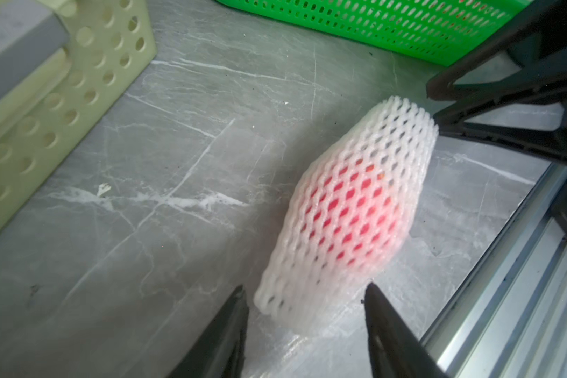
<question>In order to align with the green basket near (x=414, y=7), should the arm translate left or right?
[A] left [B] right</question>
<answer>[B]</answer>
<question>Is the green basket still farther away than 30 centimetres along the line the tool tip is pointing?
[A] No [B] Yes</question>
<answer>[A]</answer>
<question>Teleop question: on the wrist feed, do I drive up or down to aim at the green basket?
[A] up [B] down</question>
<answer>[A]</answer>
